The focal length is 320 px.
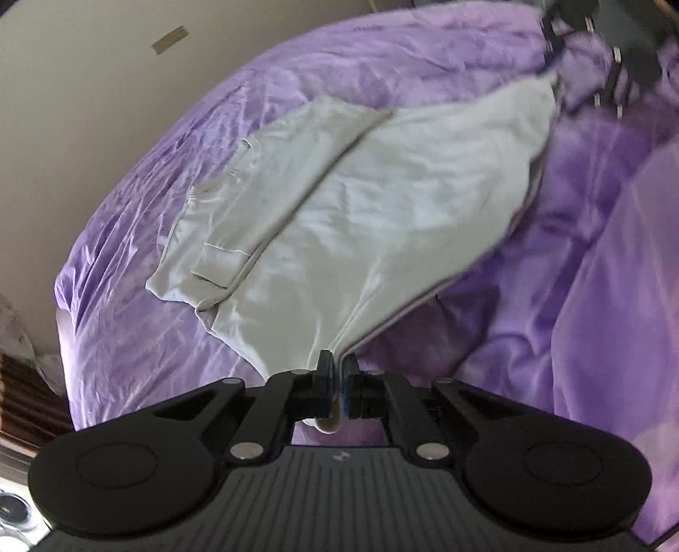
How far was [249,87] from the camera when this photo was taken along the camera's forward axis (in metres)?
0.930

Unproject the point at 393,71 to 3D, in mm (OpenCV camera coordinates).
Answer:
(116, -479, 586)

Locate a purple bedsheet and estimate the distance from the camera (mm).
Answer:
(149, 263), 535 mm

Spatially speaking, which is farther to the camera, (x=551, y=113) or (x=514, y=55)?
(x=514, y=55)

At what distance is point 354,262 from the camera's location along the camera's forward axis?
0.333 metres

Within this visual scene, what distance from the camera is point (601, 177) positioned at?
184mm

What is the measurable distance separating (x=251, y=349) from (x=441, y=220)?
0.228 m

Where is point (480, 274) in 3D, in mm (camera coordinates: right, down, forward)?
(107, -9, 228)

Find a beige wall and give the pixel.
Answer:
(85,85)

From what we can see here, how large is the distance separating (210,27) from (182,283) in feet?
6.721

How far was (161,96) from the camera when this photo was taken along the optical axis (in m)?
1.446

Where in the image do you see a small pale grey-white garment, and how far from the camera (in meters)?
(382, 191), 0.376 meters

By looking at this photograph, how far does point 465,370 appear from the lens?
21.2 centimetres

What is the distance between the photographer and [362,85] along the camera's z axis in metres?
0.602

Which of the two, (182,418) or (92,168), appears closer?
(182,418)

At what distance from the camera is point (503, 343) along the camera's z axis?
200 mm

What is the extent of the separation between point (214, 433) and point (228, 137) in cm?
82.4

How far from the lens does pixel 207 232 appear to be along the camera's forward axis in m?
0.497

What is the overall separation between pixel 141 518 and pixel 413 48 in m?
0.882

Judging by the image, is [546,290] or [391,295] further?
[546,290]
